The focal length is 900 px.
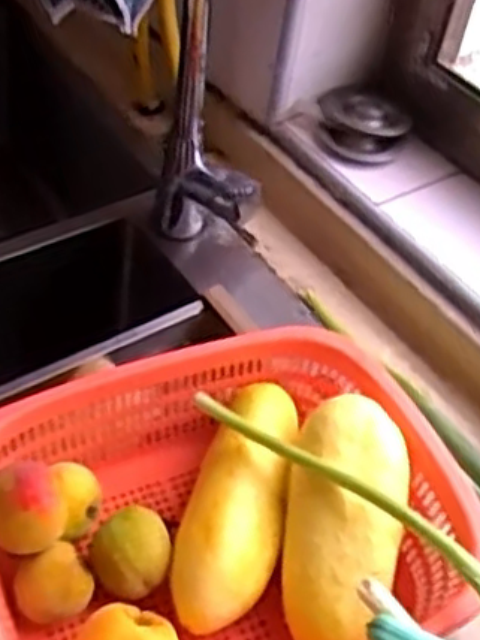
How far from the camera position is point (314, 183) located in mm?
882

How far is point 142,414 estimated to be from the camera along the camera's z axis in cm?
66.2

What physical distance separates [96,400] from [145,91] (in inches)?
18.60

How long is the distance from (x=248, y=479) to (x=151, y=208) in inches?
13.44

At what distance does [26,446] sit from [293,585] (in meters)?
0.193

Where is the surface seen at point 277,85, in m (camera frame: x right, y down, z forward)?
(0.039, -0.239, 0.904)

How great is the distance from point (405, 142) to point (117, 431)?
1.430 feet

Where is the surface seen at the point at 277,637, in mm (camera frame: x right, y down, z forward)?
(21, 198, 615)

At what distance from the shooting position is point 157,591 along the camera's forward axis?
59.4cm

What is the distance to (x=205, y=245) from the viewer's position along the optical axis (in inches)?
34.42

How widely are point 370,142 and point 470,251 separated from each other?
15.7cm

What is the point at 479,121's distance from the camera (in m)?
0.891

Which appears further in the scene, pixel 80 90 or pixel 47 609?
pixel 80 90

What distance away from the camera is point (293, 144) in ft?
2.996

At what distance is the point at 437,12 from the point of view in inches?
33.28

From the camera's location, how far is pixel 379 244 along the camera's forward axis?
843 millimetres

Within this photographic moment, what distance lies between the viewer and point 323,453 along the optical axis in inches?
23.72

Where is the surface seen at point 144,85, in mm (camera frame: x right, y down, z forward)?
(-106, -262, 981)

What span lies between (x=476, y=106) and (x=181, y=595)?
0.555m
